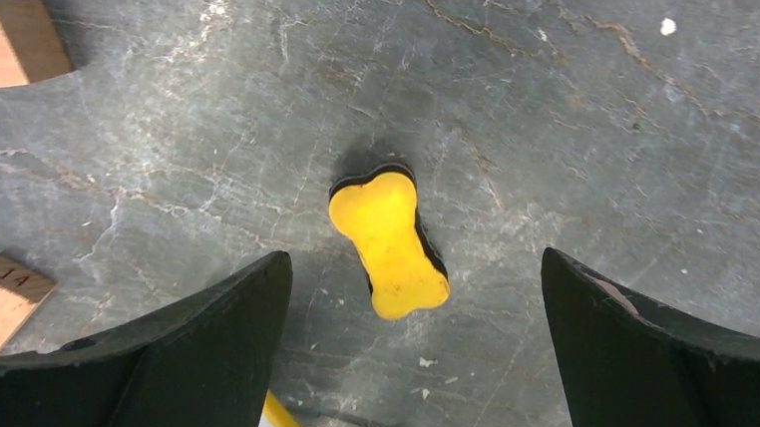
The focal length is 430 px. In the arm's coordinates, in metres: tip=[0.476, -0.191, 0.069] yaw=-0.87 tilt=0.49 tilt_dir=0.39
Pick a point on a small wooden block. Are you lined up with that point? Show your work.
Small wooden block: at (29, 59)
Spot straight below the gripper: (401, 219)
Gap right in the image ≈ -0.118 m
Gap up in the image ≈ 0.065 m
Image right, in the arm's axes = (cos(yaw), sin(yaw)) = (cos(-0.87), sin(-0.87)) = (0.645, -0.764)
Image up, in the arm's axes = (-sin(yaw), cos(yaw)) = (0.764, 0.645)
Move = gap right * image right + gap up * image up = -0.118 * (0.645, -0.764) + 0.065 * (0.764, 0.645) = (-0.026, 0.132) m
Target = tip + move = (0.476, -0.191) + (-0.026, 0.132) = (0.450, -0.059) m
Distance to move = sqrt((-0.026)^2 + 0.132^2) = 0.135 m
Lined up (within 0.02 m)? 0.135 >= 0.02, so no
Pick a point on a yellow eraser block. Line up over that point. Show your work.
Yellow eraser block: at (373, 206)
Spot straight below the gripper: (401, 219)
Gap right in the image ≈ -0.011 m
Gap up in the image ≈ 0.007 m
Image right, in the arm's axes = (cos(yaw), sin(yaw)) = (cos(-0.87), sin(-0.87)) = (0.645, -0.764)
Image up, in the arm's axes = (-sin(yaw), cos(yaw)) = (0.764, 0.645)
Move = gap right * image right + gap up * image up = -0.011 * (0.645, -0.764) + 0.007 * (0.764, 0.645) = (-0.002, 0.013) m
Target = tip + move = (0.476, -0.191) + (-0.002, 0.013) = (0.474, -0.178) m
Distance to move = sqrt((-0.002)^2 + 0.013^2) = 0.013 m
Lined up to begin with (within 0.02 m)? 0.013 < 0.02, so yes
